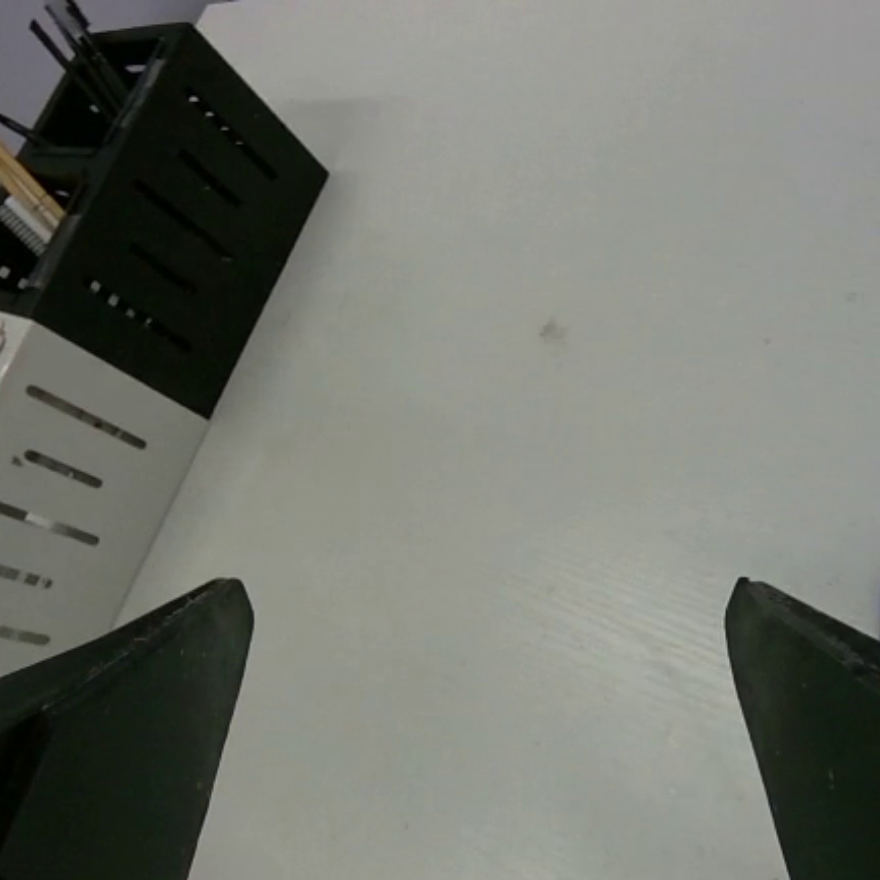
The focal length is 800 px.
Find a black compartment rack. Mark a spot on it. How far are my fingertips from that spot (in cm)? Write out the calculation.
Where the fingertips would meet: pixel (483, 596), depth ≈ 14.9 cm
Black compartment rack: pixel (190, 192), depth ≈ 45.9 cm
Forward = object depth - fingertip depth = 45.9 - 14.9 = 31.0 cm
Right of the fingertips ≈ -16.9 cm
Down from the fingertips ≈ -18.9 cm
Total distance = √(forward² + right² + down²) = √(31.0² + (-16.9)² + (-18.9)²) = 40.0 cm
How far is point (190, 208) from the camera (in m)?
0.461
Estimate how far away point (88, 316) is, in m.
0.427
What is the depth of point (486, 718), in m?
0.351
